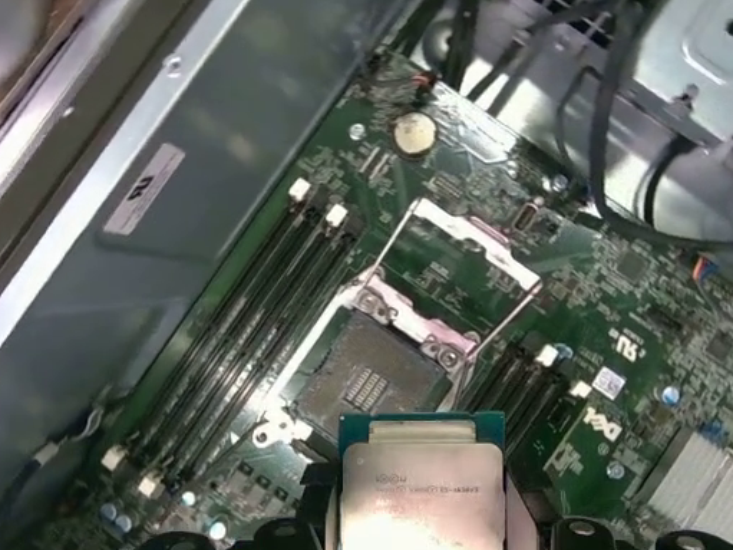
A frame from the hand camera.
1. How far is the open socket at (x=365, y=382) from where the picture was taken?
Depth: 271 millimeters.
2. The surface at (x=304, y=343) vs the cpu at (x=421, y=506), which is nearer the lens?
The cpu at (x=421, y=506), it seems.
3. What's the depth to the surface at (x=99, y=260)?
It's 169 millimeters away.
